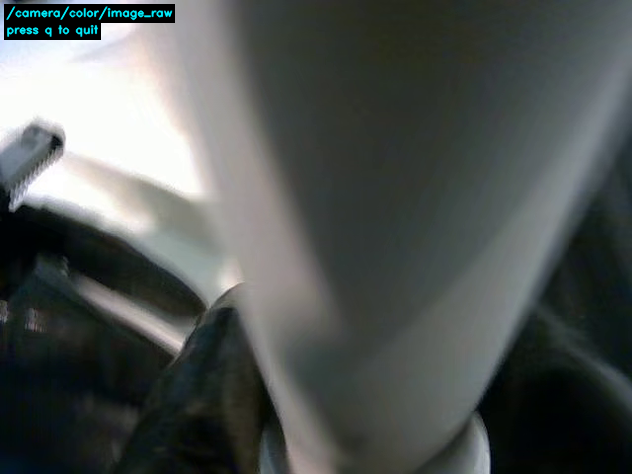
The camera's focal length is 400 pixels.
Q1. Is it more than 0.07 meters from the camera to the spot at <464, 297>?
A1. yes

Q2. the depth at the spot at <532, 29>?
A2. 0.09 meters

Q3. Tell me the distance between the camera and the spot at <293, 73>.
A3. 0.09 meters

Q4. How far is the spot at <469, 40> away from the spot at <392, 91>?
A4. 0.02 meters

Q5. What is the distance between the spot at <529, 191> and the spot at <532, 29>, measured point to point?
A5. 0.04 meters

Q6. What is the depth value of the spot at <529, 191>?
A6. 0.11 meters

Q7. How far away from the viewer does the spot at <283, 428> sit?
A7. 0.06 meters

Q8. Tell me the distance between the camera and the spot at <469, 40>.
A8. 0.09 meters

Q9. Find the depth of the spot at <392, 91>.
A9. 0.09 meters

